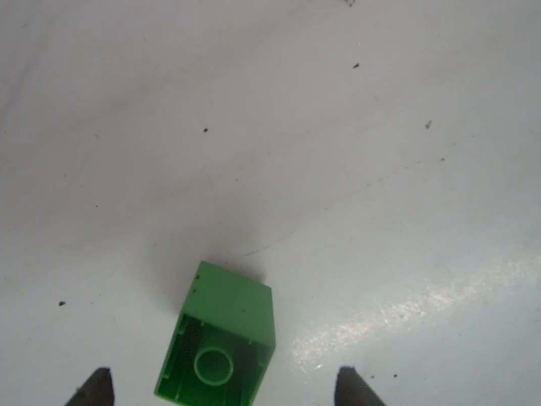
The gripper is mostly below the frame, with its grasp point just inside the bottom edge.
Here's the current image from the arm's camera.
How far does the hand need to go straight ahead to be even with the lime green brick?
1.8cm

